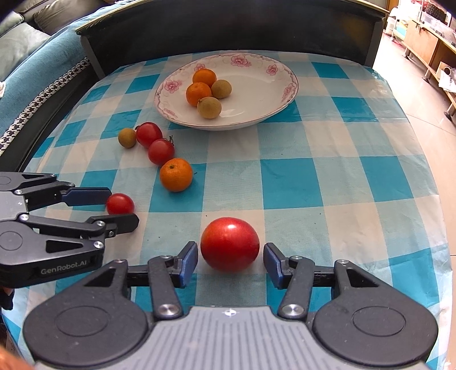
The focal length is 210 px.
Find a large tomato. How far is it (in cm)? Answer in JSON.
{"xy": [230, 243], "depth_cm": 12.2}
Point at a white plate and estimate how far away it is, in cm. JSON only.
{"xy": [265, 85], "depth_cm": 26.2}
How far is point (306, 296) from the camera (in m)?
0.065
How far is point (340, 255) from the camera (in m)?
0.155
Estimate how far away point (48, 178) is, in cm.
14.7
